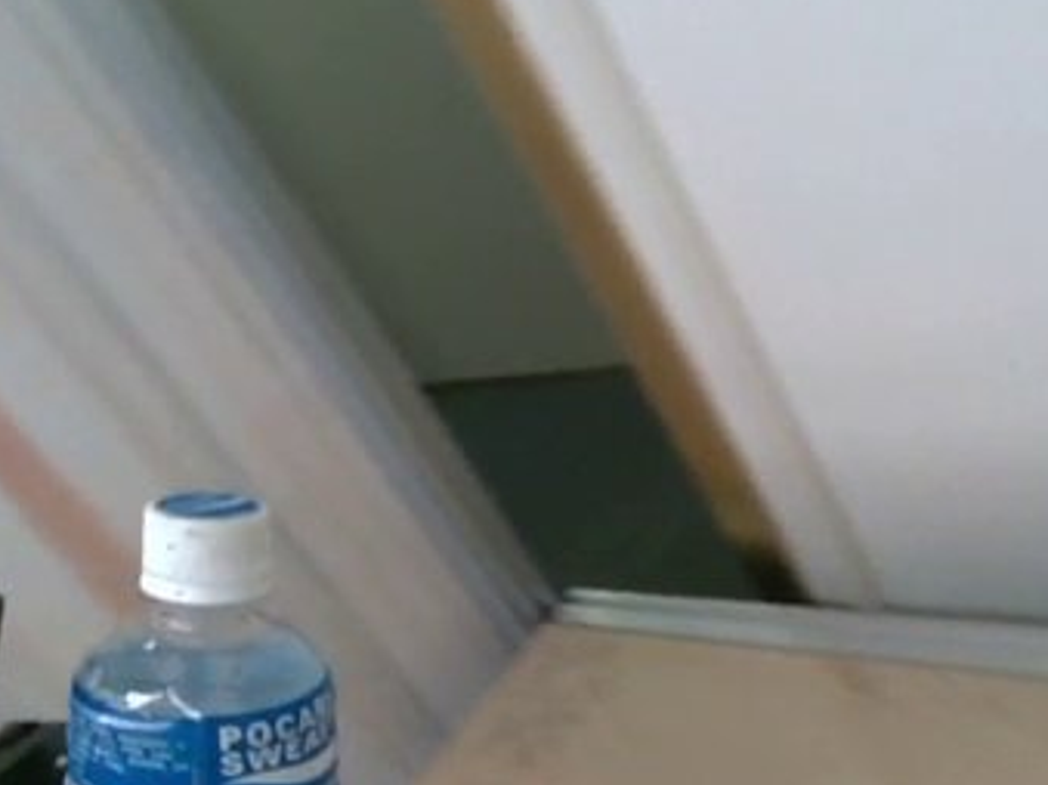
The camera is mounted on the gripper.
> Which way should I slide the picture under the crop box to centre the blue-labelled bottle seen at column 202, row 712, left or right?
right
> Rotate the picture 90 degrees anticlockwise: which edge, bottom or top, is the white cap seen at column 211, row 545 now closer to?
bottom
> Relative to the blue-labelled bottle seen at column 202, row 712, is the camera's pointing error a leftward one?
no
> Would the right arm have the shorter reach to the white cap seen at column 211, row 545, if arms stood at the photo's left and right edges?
no
